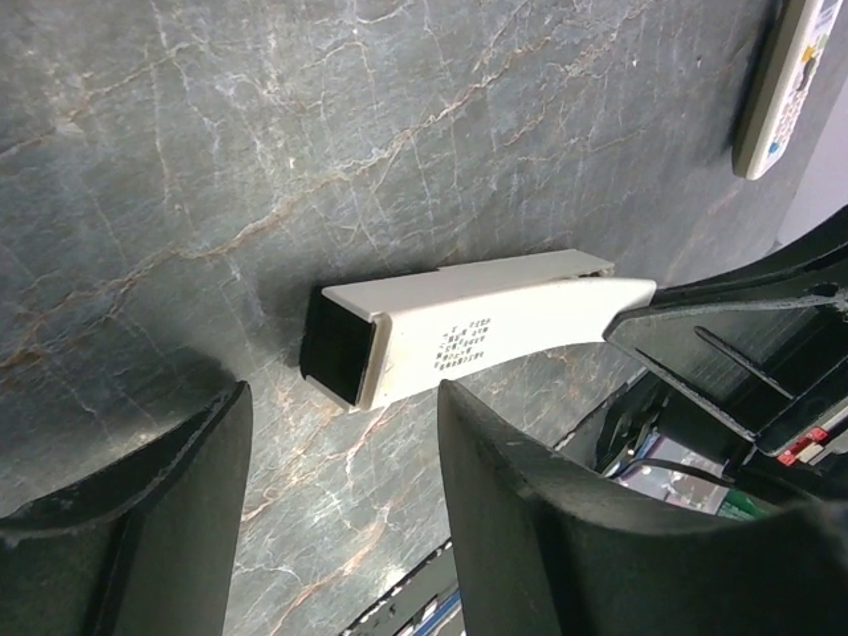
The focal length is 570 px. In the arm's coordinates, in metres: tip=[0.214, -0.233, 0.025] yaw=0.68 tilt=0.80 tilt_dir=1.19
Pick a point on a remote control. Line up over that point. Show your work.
Remote control: at (798, 39)
Spot straight below the gripper: (338, 388)
Gap right in the picture ~ 0.318 m
Gap up in the picture ~ 0.070 m
Picture right, in the arm's axes = (cos(yaw), sin(yaw)) = (cos(0.68), sin(0.68)) = (0.778, 0.629)
Picture up, in the arm's axes = (-sin(yaw), cos(yaw)) = (-0.629, 0.778)
Move = gap right * picture right + gap up * picture up = 0.318 * (0.778, 0.629) + 0.070 * (-0.629, 0.778) = (0.203, 0.254) m
New position = tip + move = (0.214, -0.233) + (0.203, 0.254) = (0.417, 0.021) m
Distance to move = sqrt(0.203**2 + 0.254**2) = 0.325 m
Lined up before the move (within 0.02 m)? 0.325 >= 0.02, so no
